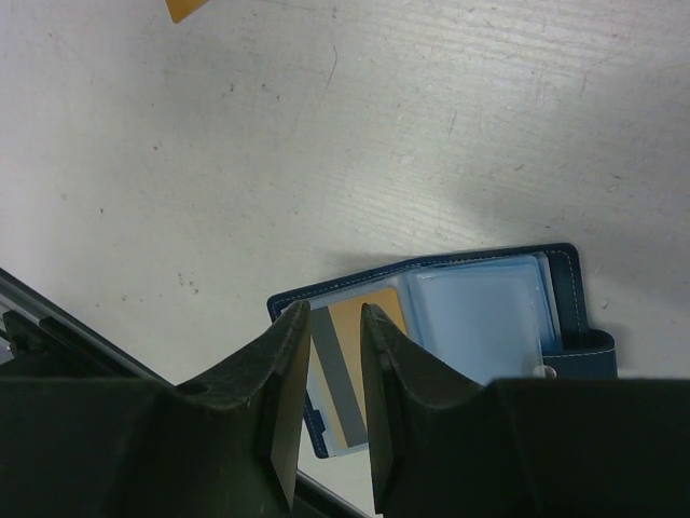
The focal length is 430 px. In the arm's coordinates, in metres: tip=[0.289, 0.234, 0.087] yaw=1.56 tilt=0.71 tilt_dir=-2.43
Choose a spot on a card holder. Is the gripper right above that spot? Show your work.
Card holder: pixel (485, 313)
Going straight down, the gripper lands at: (419, 242)
Offset right in the picture: about 0.040 m
Offset up in the picture: about -0.025 m
Picture right, in the arm's axes = (cos(yaw), sin(yaw)) = (cos(1.56), sin(1.56)) = (0.011, 1.000)
Picture up, in the arm's axes = (-sin(yaw), cos(yaw)) = (-1.000, 0.011)
Move = offset right * picture right + offset up * picture up = 0.040 * (0.011, 1.000) + (-0.025) * (-1.000, 0.011) = (0.025, 0.040) m
Goal = tip + move = (0.289, 0.234) + (0.025, 0.040) = (0.314, 0.274) m
Length of the move = sqrt(0.025^2 + 0.040^2) = 0.047 m
Lined up (within 0.02 m)? 0.047 >= 0.02, so no
